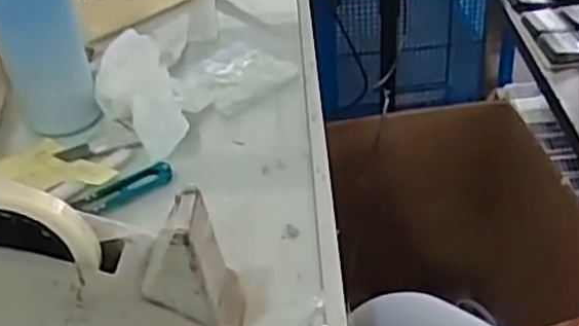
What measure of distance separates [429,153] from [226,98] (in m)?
0.51

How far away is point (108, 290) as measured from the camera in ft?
1.49

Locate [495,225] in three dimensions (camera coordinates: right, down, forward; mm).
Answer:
(336, 102, 1223)

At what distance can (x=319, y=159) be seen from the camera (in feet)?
2.13

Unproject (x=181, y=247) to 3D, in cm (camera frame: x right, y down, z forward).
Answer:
(-6.0, 4.8, 43.6)

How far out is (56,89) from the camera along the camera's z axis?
26.62 inches

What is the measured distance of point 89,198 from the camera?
606mm

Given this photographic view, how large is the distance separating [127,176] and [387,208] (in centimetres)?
63.9

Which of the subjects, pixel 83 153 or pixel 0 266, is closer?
pixel 0 266

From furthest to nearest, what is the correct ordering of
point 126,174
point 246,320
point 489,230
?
1. point 489,230
2. point 126,174
3. point 246,320

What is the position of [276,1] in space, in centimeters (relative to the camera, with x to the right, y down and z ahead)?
(-1.7, -23.3, 114.3)

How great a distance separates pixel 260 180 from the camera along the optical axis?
64.0cm

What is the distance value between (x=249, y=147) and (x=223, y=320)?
0.689ft

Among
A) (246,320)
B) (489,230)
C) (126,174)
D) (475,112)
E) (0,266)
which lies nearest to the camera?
(0,266)

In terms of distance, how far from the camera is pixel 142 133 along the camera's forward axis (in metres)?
0.66

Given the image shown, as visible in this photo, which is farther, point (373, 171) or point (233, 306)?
point (373, 171)

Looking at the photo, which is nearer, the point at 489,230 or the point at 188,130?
the point at 188,130

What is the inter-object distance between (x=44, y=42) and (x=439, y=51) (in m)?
1.39

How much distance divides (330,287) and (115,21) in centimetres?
40.9

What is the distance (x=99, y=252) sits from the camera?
0.45m

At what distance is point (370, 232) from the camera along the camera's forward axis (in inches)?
47.54

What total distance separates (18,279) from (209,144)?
0.24 metres

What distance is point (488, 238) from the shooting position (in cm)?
123.6
